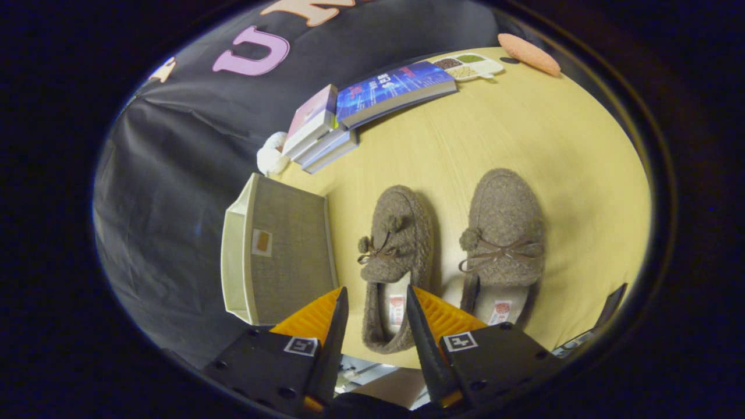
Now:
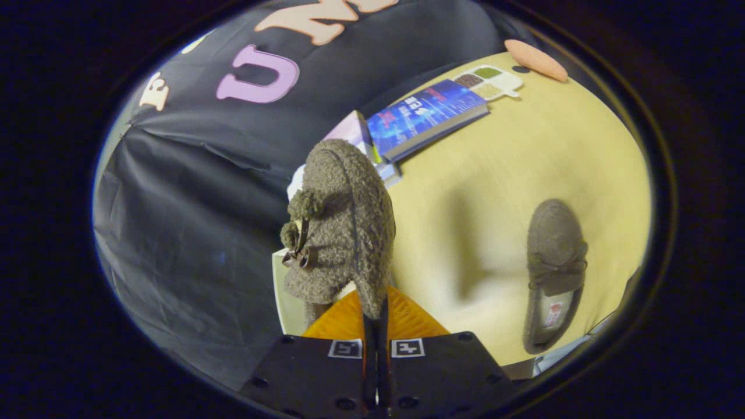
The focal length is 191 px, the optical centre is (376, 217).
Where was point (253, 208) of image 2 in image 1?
[225, 173]
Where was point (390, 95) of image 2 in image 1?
[371, 74]
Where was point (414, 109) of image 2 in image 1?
[382, 83]
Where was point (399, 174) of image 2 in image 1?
[356, 142]
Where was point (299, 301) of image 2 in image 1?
[242, 261]
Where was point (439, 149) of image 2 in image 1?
[399, 121]
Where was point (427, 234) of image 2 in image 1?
[368, 202]
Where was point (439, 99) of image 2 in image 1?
[408, 76]
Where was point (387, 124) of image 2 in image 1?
[353, 96]
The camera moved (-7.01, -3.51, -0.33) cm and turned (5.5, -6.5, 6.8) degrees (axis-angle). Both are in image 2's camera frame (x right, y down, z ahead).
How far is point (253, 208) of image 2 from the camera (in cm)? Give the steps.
In image 1: (225, 173)
Lens distortion: too large to triangulate
Estimated depth ~ 75.3 cm
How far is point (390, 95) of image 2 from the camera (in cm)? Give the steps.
In image 1: (371, 74)
Lens distortion: too large to triangulate
Estimated depth ~ 60.3 cm
